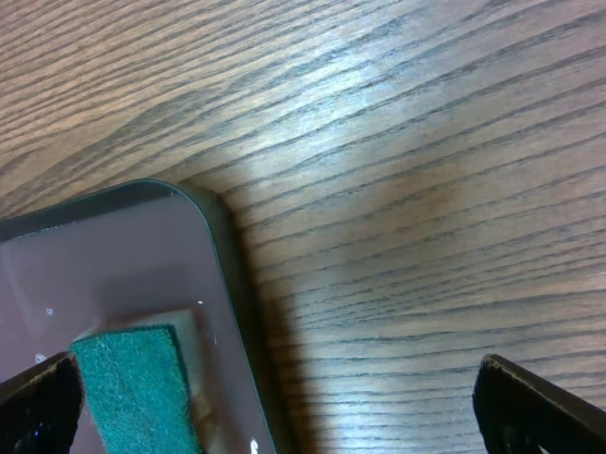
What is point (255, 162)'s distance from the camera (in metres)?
0.181

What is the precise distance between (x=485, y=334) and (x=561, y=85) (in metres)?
0.103

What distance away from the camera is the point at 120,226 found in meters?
0.194

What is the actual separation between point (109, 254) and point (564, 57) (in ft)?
0.694

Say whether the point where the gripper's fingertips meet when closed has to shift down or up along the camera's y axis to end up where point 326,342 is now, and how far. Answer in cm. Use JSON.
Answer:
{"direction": "down", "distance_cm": 1.9}

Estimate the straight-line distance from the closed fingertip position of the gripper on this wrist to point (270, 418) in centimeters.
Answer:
11.2

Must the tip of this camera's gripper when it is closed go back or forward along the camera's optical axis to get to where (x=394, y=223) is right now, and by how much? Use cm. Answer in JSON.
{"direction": "forward", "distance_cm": 8.2}

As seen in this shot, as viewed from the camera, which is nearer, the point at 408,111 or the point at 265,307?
the point at 408,111

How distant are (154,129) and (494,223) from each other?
0.153 m

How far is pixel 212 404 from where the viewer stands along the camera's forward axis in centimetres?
20.6

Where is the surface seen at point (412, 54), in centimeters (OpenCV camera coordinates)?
(4.3, -6.8, 16.3)

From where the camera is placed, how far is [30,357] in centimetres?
21.9

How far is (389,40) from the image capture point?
0.163 metres

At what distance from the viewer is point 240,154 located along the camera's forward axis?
0.181 metres

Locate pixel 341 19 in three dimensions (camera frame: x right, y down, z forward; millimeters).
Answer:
(15, -83, 164)

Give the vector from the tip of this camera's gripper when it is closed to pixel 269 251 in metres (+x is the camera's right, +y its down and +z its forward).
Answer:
(-0.009, -0.023, 0.093)

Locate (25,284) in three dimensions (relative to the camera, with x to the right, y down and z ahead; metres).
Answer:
(-0.149, 0.031, 0.210)

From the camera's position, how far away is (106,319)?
20.6 cm

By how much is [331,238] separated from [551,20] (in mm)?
116

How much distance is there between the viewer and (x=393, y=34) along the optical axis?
16.2 cm

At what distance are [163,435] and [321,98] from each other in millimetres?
164

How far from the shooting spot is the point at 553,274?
0.562ft

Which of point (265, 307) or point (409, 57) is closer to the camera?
point (409, 57)

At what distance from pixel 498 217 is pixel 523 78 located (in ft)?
0.176
